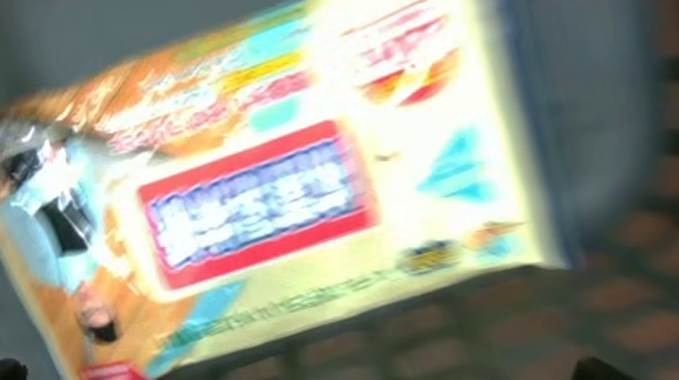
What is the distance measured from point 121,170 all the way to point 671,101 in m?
0.209

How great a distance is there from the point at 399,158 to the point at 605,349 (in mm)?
93

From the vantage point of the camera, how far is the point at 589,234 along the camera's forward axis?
224mm

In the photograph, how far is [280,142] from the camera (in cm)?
19.9

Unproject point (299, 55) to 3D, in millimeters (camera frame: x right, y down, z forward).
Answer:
(-15, -50, 198)

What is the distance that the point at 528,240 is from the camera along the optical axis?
21.9 centimetres

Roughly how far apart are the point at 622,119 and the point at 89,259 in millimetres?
218

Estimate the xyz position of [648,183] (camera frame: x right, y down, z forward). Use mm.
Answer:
(122, -3, 220)

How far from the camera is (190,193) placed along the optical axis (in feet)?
0.656

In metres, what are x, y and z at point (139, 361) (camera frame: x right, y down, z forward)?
(-0.083, 0.071, 0.214)

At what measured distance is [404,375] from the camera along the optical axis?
19.2cm

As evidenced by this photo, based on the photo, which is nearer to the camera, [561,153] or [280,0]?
[280,0]

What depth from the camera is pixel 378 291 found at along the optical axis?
21.6 cm

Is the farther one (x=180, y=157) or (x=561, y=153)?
(x=561, y=153)

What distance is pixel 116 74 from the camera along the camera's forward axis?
0.203 m

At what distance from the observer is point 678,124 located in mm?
208

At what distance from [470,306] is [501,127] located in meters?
0.071

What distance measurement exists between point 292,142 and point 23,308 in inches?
5.76

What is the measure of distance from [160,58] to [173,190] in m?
0.051

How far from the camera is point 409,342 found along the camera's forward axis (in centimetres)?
20.5
